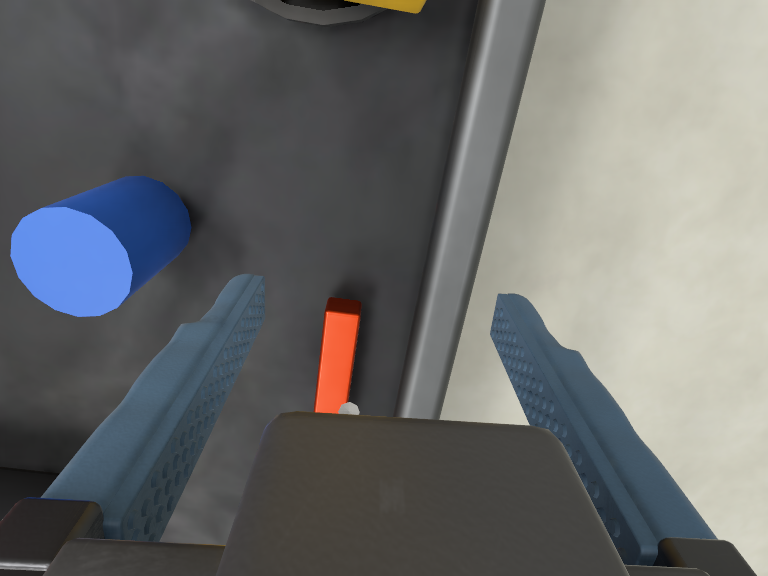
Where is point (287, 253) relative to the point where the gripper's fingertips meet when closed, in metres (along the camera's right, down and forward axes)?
(-0.047, -0.024, 0.070)

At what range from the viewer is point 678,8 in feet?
3.07

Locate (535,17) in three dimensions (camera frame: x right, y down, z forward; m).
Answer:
(0.060, -0.107, 0.188)

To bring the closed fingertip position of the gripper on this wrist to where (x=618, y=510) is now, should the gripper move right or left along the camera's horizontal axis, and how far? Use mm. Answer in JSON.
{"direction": "right", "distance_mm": 42}

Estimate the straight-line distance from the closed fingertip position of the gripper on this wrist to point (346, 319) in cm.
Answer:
6.8

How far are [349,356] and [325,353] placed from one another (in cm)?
1.2

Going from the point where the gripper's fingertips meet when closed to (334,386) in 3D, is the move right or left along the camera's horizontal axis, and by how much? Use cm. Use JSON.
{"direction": "left", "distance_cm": 2.5}

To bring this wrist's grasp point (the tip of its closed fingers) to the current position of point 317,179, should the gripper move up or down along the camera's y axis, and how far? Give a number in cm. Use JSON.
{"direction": "up", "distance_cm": 5.7}

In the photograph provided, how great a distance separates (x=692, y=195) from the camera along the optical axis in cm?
108.5

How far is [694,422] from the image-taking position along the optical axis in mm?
1344

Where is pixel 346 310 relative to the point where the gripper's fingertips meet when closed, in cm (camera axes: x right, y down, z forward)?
(-1.7, 0.5, 6.7)

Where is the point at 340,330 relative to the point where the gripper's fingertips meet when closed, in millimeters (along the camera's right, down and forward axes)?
(-20, 15, 67)

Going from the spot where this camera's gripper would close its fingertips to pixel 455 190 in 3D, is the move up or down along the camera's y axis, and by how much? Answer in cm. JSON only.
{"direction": "up", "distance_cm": 5.0}

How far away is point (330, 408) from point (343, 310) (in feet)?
0.19

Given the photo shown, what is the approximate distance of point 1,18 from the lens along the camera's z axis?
19.7 cm

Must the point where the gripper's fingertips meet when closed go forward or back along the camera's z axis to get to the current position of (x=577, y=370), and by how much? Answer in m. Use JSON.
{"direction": "back", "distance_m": 0.046}

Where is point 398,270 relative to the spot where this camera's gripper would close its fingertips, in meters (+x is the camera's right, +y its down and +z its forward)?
(0.009, -0.015, 0.074)

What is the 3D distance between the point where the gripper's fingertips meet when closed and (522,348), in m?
0.05

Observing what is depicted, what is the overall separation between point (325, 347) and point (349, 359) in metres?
0.01

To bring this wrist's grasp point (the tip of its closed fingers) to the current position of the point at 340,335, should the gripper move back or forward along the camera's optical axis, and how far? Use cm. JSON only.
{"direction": "forward", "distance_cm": 6.9}
